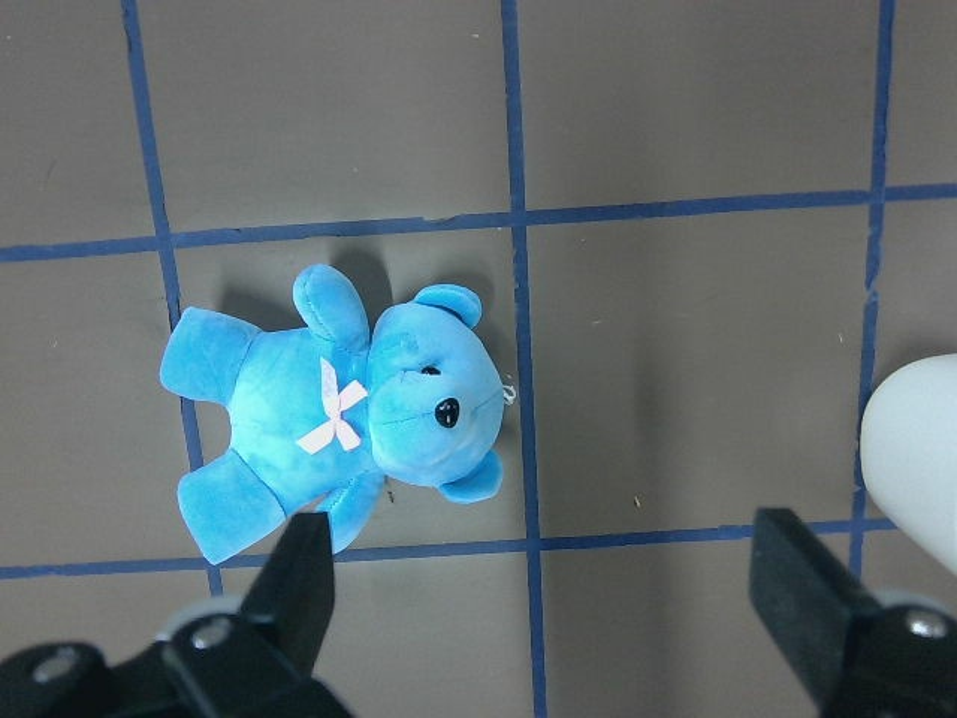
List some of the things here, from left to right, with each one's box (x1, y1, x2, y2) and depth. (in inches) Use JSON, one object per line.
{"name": "blue teddy bear", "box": [160, 265, 505, 564], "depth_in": 16.5}
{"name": "white rounded object", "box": [860, 355, 957, 573], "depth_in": 17.0}

